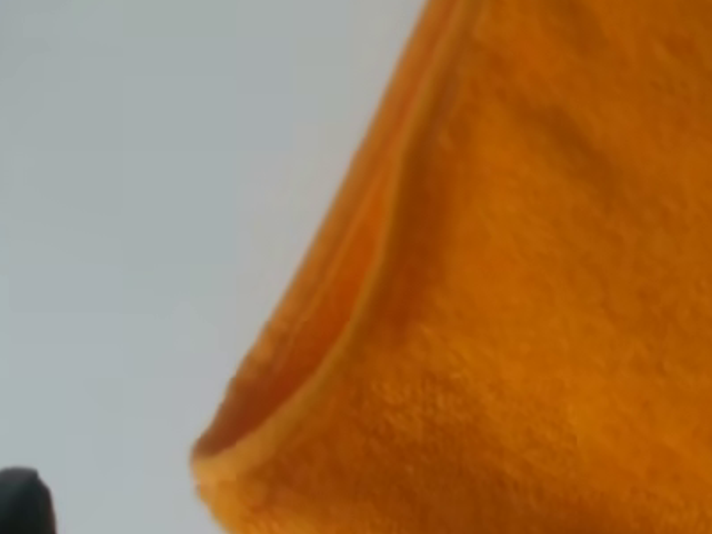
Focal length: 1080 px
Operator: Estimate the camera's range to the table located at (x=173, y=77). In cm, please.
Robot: 25.7cm
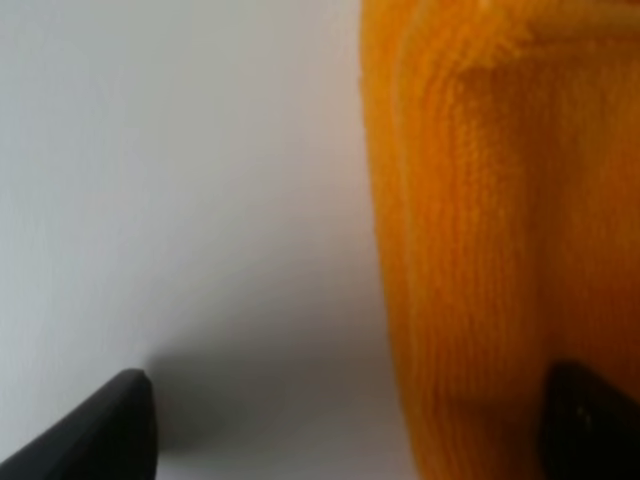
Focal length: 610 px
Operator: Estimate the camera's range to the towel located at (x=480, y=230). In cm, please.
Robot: 9.8cm
